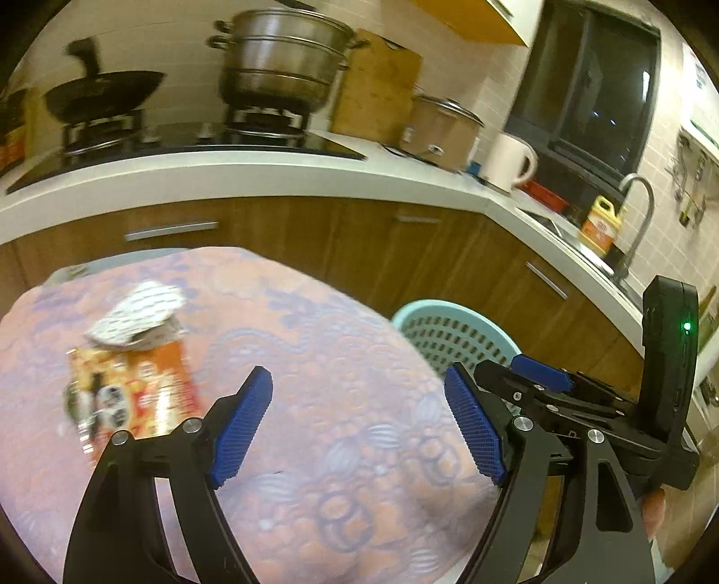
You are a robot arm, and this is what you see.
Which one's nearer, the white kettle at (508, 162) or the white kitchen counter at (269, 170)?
white kitchen counter
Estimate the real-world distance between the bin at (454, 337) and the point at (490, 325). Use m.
0.077
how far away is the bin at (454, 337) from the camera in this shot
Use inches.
20.5
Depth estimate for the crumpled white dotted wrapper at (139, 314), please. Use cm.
16.2
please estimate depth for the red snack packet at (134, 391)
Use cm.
14.0
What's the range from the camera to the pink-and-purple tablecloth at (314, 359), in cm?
25.0
